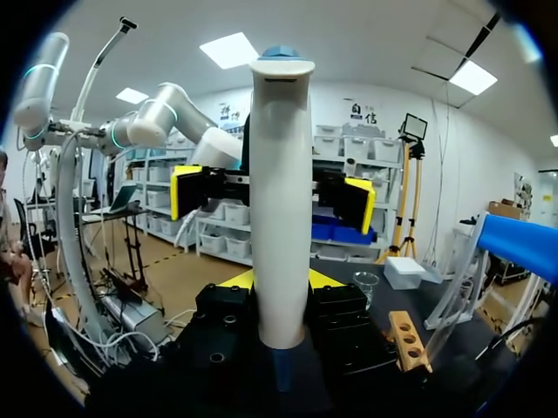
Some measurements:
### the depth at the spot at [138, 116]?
~34.2 centimeters

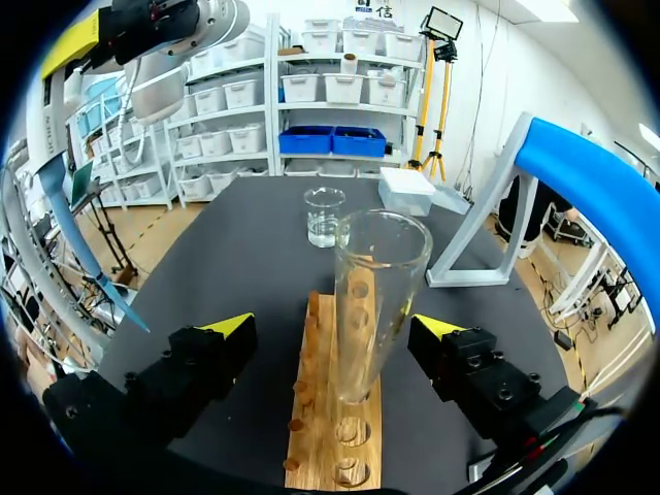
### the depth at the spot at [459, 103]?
~167.2 centimeters

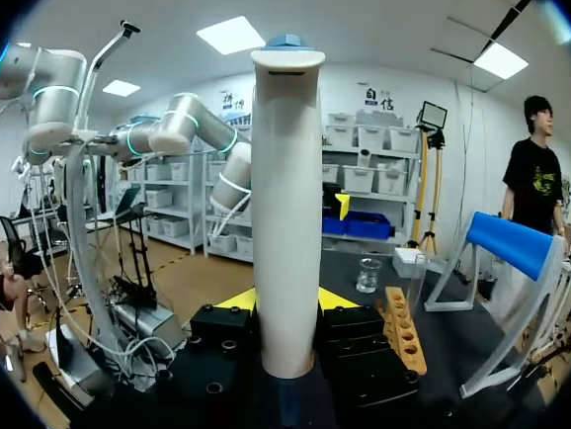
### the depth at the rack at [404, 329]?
~25.1 centimeters

